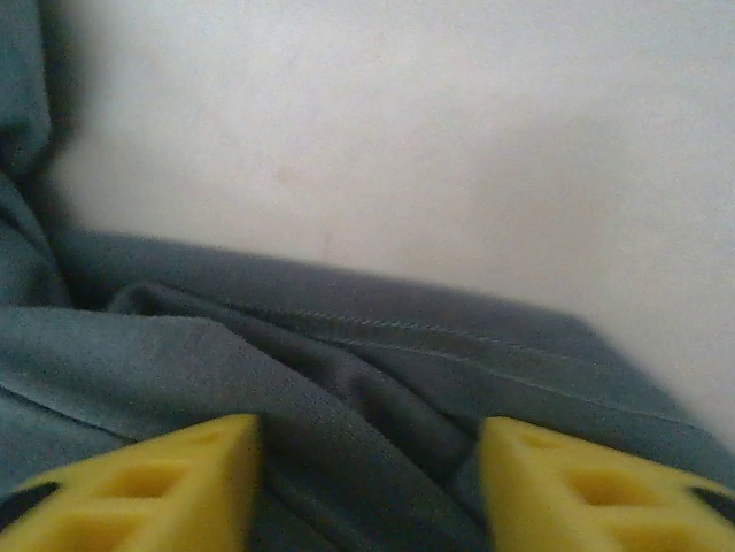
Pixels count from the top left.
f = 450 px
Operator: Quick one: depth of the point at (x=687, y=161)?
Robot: roughly 3.1 in
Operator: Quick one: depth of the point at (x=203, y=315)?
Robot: roughly 4.2 in
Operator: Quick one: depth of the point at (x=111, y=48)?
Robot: roughly 4.4 in
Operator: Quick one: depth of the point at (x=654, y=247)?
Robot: roughly 3.2 in
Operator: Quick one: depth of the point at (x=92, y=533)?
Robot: roughly 2.4 in
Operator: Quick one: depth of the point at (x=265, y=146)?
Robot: roughly 4.1 in
